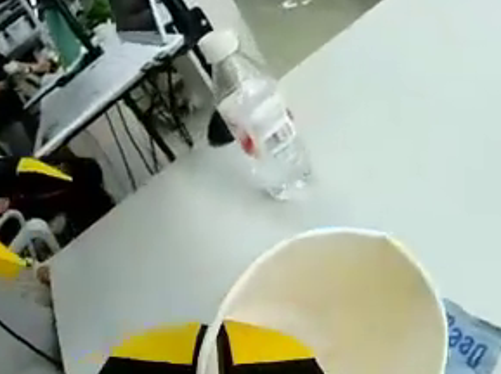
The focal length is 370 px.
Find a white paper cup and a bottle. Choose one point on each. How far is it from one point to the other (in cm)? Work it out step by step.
White paper cup: pixel (345, 291), depth ≈ 10.6 cm
Bottle: pixel (252, 109), depth ≈ 30.4 cm
Gap across the image ≈ 7.8 cm
Depth gap = 30.4 − 10.6 = 19.8 cm
Total distance = √(gap across the image² + depth gap²) = √(7.8² + 19.8²) = 21.3 cm
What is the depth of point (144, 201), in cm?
50.4
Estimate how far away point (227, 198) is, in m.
0.416
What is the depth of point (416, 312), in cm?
9.7
